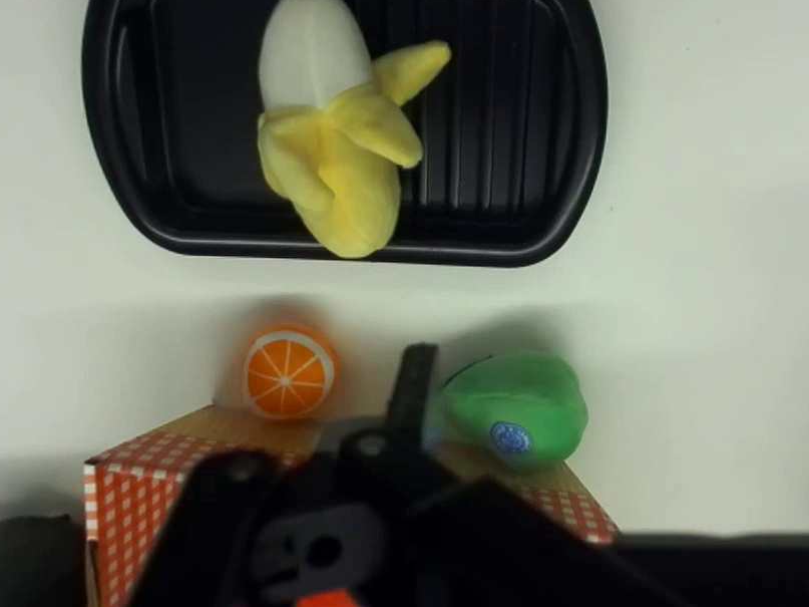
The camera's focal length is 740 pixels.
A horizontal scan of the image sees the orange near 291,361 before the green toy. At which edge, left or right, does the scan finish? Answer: right
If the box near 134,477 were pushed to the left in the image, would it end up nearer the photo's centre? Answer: no
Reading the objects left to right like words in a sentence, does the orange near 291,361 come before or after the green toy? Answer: before
